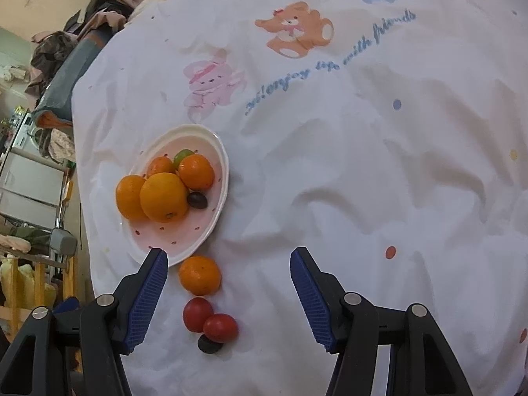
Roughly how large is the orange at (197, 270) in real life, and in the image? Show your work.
Real size: about 4.2 cm
Edge pixels: (194, 255), (204, 295)
Size in the image = sqrt((204 - 194)^2 + (295 - 255)^2) = 41 px
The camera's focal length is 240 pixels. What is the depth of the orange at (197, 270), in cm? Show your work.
Depth = focal length * real size / size in the image = 240 * 4.2 / 41 = 24.6 cm
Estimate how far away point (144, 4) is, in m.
0.708
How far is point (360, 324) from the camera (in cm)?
6.1
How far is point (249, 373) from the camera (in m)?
0.174
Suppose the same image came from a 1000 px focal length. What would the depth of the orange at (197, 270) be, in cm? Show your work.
Depth = focal length * real size / size in the image = 1000 * 4.2 / 41 = 102.4 cm
